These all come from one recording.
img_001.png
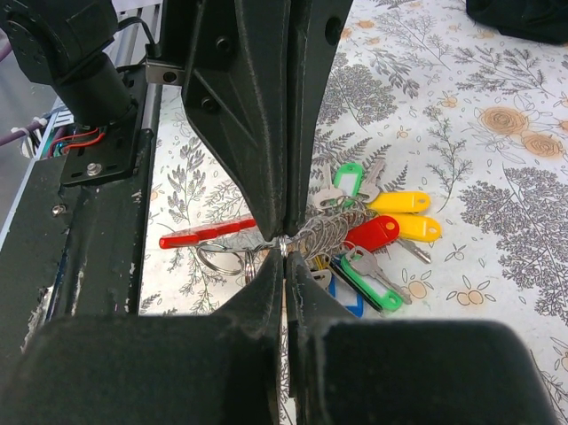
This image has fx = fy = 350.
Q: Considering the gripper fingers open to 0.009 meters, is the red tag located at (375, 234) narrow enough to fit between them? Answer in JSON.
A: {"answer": false}
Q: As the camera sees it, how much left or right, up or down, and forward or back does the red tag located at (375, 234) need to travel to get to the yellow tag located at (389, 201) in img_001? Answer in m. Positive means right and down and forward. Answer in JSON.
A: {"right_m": 0.018, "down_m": -0.024, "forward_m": 0.030}
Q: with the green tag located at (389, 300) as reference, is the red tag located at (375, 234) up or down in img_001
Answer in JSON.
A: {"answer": "up"}
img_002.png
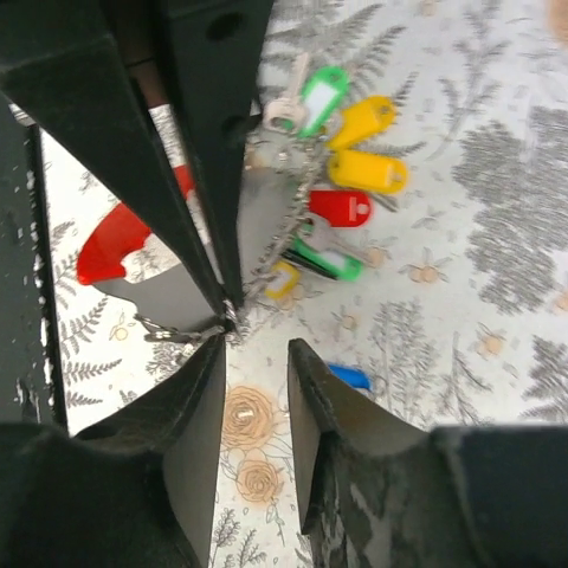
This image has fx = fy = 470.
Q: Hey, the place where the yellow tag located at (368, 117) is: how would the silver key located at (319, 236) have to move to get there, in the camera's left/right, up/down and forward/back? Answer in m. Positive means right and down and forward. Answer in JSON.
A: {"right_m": 0.030, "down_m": -0.071, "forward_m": -0.002}
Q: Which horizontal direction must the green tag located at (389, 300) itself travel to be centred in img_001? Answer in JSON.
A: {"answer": "left"}
